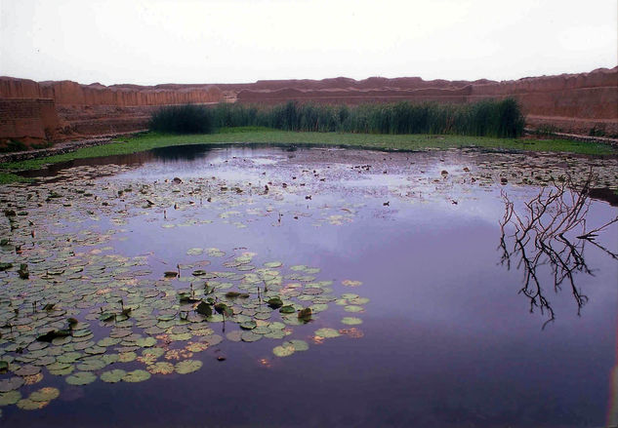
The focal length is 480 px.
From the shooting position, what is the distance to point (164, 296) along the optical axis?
350 cm

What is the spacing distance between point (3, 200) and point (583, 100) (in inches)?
668

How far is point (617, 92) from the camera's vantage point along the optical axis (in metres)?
14.5

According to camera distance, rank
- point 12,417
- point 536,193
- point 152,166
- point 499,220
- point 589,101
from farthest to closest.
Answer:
point 589,101 > point 152,166 > point 536,193 > point 499,220 > point 12,417

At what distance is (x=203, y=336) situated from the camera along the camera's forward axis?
295cm

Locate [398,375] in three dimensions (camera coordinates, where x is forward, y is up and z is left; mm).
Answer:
(2598, -874, -484)

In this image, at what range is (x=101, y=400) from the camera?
7.86ft

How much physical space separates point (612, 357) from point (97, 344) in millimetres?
3029

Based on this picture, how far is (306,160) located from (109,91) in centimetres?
1234

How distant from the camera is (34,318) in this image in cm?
314

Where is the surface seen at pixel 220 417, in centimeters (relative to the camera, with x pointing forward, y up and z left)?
(228, -97, 42)

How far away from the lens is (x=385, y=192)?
24.0 ft

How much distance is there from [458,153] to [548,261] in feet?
27.0

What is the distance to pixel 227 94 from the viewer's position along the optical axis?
1496 inches

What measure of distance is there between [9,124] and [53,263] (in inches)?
371

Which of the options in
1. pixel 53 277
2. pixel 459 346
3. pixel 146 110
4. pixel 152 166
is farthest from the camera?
pixel 146 110

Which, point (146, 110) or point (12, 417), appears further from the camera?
point (146, 110)

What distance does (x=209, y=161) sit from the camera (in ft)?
36.7

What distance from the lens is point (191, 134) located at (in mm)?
18969

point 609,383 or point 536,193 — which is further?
point 536,193

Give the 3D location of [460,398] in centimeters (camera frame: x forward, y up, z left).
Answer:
(242, -93, -76)

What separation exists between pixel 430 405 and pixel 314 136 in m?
15.7

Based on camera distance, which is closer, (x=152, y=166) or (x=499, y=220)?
(x=499, y=220)
